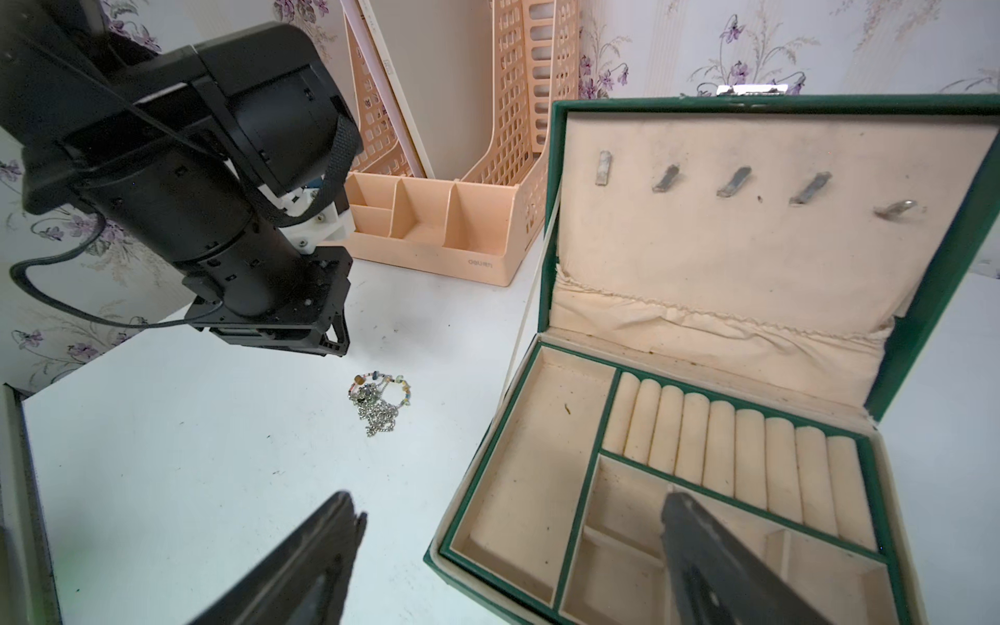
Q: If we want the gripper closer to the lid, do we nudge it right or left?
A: Right.
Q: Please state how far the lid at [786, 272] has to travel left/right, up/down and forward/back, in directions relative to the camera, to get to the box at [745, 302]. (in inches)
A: Left 0.6 inches, down 0.7 inches and forward 0.7 inches.
